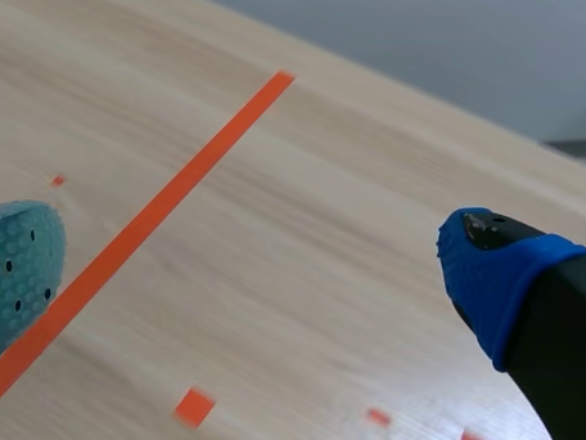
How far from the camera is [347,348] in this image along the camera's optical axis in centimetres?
36.3

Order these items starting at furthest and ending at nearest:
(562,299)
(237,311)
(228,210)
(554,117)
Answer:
(554,117) > (228,210) > (237,311) > (562,299)

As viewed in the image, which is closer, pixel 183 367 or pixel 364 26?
pixel 183 367

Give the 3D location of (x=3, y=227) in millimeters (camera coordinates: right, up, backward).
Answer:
(-54, -1, -94)

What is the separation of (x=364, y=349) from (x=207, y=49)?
1.141 ft

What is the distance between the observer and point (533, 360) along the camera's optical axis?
8.9cm

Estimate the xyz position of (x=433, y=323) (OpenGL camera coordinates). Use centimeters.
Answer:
(10.7, -7.9, -38.3)

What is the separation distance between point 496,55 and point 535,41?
0.299 ft

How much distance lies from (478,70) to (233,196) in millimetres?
997

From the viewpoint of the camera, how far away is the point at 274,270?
1.278 ft

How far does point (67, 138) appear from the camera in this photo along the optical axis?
43.6 centimetres

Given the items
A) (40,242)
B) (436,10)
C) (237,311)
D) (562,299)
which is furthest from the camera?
(436,10)

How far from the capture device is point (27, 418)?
1.009ft

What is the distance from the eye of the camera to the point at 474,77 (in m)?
1.233

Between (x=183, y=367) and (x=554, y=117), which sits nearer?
(x=183, y=367)

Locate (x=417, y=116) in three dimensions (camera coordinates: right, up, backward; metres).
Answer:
(0.127, 0.106, -0.513)

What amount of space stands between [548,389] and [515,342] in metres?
0.011

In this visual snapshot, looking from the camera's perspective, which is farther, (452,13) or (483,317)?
(452,13)

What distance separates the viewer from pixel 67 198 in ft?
1.316

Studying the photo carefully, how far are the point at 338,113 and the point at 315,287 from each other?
0.195 metres

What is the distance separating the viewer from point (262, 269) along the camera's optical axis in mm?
389

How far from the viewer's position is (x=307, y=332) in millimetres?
366

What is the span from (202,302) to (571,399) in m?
0.309
